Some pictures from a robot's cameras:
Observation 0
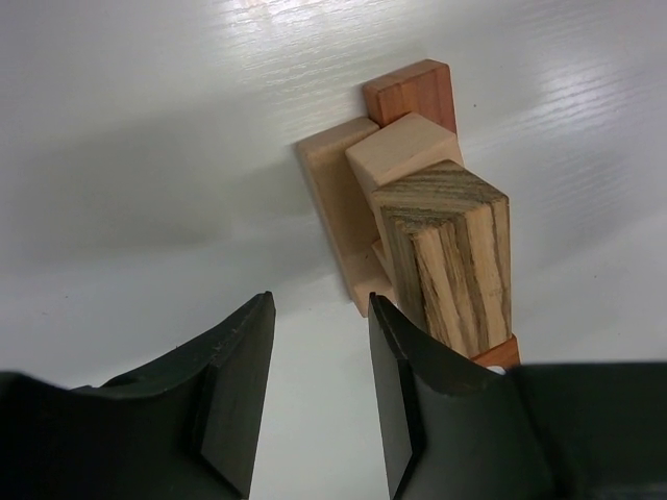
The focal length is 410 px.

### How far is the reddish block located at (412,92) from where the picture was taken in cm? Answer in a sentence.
I'd say 14.6 cm.

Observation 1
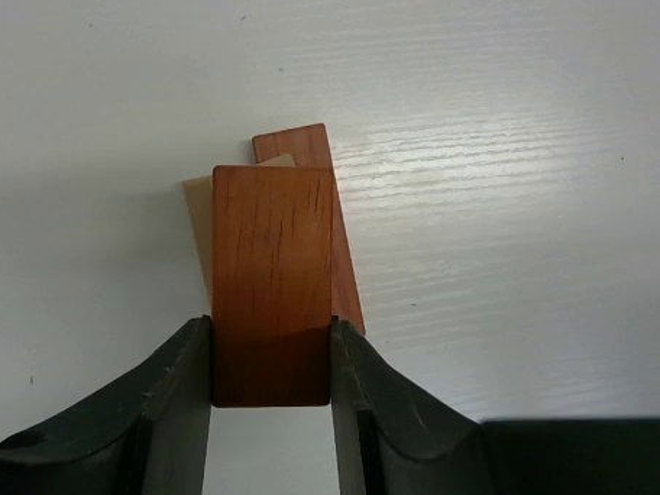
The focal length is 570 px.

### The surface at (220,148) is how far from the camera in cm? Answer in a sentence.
The surface at (220,148) sits about 23.7 cm away.

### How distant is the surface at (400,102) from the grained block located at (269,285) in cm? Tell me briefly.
Around 13.4 cm, point to point.

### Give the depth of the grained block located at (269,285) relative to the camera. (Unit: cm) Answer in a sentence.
Its depth is about 13.8 cm.

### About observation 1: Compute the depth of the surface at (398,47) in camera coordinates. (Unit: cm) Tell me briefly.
Somewhere near 24.1 cm.

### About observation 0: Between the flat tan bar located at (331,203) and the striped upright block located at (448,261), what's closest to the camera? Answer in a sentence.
That would be the striped upright block.

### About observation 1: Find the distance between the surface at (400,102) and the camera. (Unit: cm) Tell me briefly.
Somewhere near 24.3 cm.

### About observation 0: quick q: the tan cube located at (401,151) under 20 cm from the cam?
yep

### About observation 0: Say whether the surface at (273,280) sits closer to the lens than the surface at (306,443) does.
yep

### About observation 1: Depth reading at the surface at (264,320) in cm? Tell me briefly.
Maybe 13.8 cm.

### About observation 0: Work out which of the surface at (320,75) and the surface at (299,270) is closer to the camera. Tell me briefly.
The surface at (320,75), I think.

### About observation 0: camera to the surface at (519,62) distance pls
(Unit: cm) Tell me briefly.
17.0 cm from the camera.

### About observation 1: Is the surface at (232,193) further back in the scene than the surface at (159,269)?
nope

